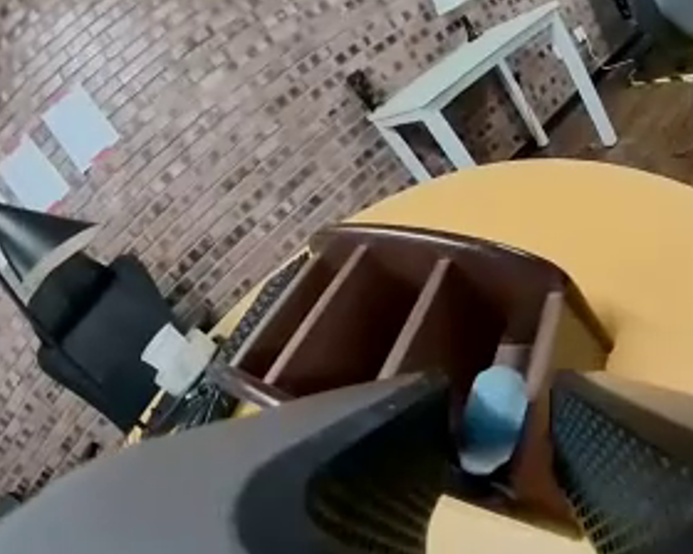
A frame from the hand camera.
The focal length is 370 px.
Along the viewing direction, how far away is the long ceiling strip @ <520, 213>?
not visible
